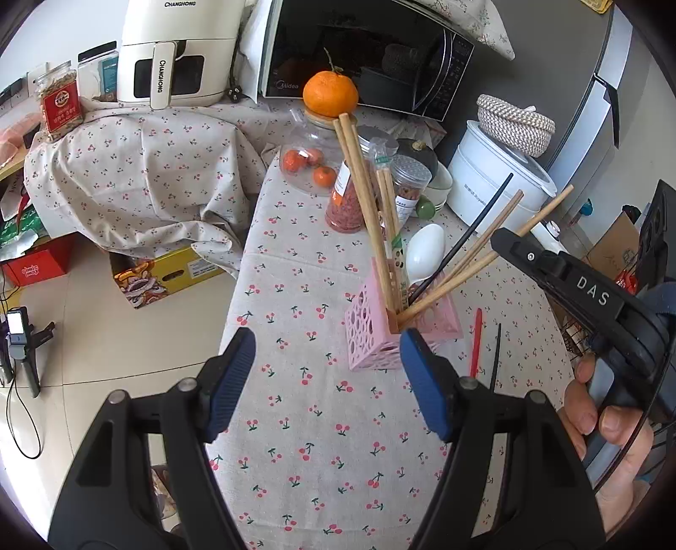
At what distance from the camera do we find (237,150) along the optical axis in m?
0.430

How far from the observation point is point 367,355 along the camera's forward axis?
0.215 meters

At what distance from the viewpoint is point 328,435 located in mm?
206

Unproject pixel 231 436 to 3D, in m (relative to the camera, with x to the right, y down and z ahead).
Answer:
(-0.085, 0.152, 0.185)

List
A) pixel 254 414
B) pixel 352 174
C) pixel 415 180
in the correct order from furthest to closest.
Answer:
pixel 415 180 → pixel 254 414 → pixel 352 174

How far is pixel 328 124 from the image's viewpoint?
33.3cm

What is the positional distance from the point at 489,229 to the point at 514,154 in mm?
334

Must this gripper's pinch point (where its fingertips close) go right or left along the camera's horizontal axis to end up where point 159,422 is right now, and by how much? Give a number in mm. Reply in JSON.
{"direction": "left", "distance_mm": 54}

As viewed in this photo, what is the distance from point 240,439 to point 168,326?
444mm

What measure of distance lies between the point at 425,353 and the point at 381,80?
0.515 m

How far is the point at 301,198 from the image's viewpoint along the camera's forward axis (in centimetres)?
39.9

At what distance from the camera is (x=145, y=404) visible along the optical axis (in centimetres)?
6.4

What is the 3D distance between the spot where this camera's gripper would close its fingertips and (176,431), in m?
0.089

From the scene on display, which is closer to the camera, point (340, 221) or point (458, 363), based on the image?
point (458, 363)

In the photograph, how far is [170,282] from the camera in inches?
20.98

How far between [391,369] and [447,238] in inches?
10.83

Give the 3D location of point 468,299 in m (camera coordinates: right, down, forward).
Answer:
(0.216, 0.051, 0.353)

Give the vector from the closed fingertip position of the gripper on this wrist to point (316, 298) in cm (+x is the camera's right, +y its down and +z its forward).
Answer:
(-1.2, 0.2, 16.7)

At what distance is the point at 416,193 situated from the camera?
0.321 metres

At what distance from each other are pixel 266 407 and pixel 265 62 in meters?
0.465

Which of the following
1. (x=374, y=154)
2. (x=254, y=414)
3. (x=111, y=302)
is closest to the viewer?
(x=254, y=414)

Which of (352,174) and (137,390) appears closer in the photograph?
(352,174)

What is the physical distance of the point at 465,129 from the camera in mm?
631

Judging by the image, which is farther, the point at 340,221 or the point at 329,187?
the point at 329,187

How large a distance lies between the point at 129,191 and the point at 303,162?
32.4cm

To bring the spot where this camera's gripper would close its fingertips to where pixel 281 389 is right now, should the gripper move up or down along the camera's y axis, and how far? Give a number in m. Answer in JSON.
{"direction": "down", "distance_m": 0.082}

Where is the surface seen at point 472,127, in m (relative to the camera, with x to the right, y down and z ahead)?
(0.274, -0.259, 0.380)
